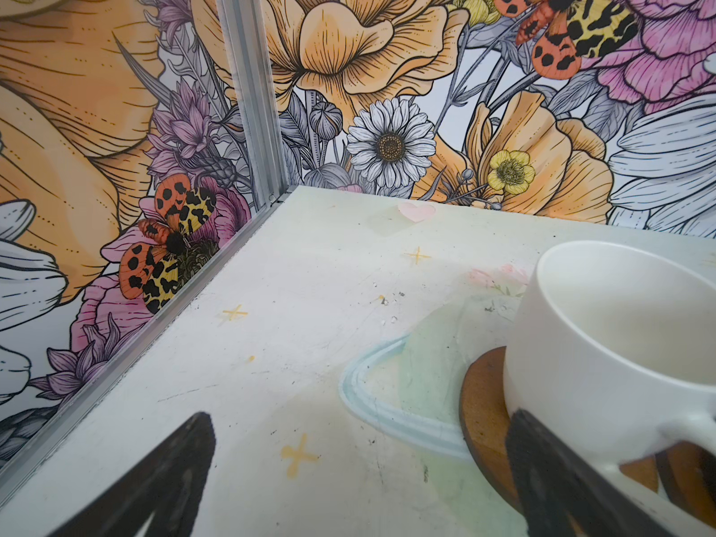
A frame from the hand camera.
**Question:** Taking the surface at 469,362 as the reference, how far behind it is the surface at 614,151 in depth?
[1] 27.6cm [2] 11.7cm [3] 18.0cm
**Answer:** [2]

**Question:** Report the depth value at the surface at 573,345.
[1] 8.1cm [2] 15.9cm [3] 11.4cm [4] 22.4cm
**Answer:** [3]

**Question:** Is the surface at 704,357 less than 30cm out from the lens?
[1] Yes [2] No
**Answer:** [1]

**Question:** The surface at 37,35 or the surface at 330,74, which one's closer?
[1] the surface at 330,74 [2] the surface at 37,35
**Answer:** [2]

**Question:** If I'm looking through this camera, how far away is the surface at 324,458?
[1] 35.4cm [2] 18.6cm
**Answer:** [2]

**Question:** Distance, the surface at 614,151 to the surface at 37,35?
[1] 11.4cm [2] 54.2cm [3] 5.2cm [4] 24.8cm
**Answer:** [2]

